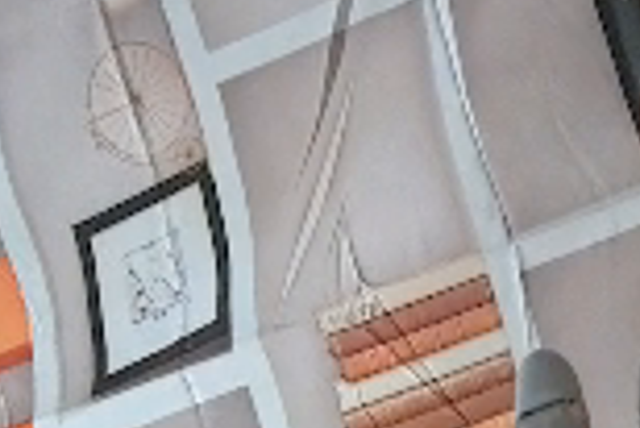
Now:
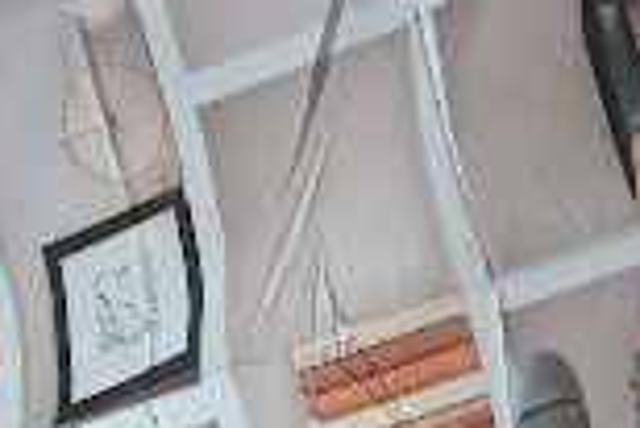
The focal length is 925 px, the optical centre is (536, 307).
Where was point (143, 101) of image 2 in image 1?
[164, 80]
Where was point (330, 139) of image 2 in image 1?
[349, 109]
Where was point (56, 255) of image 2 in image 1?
[85, 232]
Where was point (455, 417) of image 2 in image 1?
[477, 375]
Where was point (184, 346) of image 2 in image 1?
[214, 316]
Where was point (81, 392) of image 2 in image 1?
[115, 364]
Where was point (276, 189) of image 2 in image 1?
[297, 159]
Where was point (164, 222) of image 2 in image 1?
[189, 196]
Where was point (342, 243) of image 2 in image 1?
[364, 209]
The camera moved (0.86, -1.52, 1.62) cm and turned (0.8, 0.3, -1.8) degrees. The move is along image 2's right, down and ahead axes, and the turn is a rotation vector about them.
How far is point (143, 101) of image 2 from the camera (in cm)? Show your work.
Match in image 1: (164, 80)
Lens distortion: small, but non-square pixels can throw off triangulation
Depth by eye ≈ 55.5 cm
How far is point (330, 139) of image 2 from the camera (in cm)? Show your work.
Match in image 1: (349, 109)
Lens distortion: small, but non-square pixels can throw off triangulation
Depth by eye ≈ 54.0 cm
